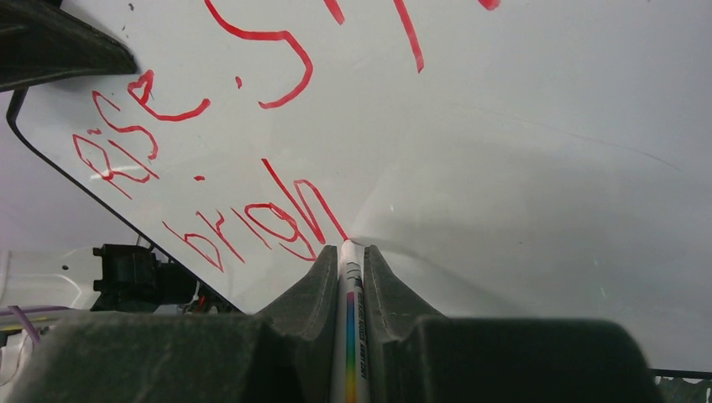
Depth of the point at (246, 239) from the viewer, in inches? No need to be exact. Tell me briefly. The depth of the point at (246, 239) is 9 inches.
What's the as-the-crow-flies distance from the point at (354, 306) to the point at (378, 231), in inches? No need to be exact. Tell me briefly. The real-world distance between the point at (354, 306) and the point at (378, 231) is approximately 3 inches.
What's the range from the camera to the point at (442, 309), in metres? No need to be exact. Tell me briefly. The estimated depth of the point at (442, 309) from the camera is 0.21 metres.
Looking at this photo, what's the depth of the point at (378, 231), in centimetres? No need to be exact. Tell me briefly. Along the camera's viewing axis, the point at (378, 231) is 18 centimetres out.
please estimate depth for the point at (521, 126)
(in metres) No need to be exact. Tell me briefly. The depth of the point at (521, 126) is 0.12 metres.
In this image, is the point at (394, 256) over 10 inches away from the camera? no
